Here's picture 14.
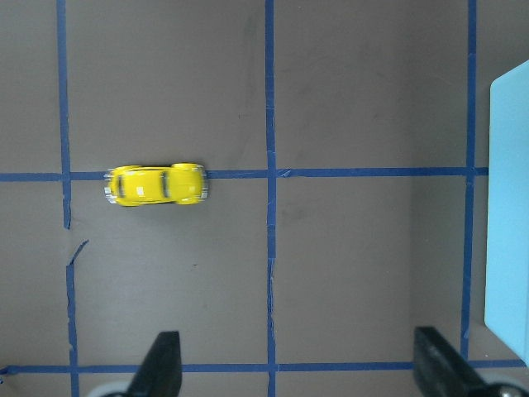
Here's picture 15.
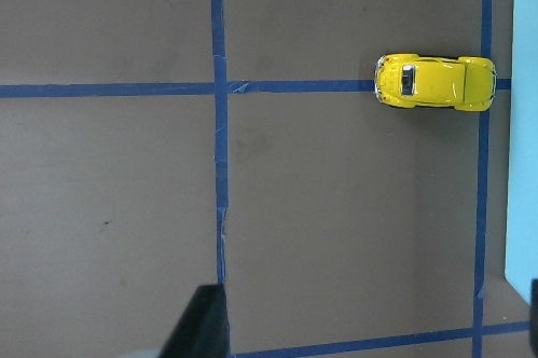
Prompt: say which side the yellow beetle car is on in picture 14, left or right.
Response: left

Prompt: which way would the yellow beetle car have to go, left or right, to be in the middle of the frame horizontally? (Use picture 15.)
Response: left

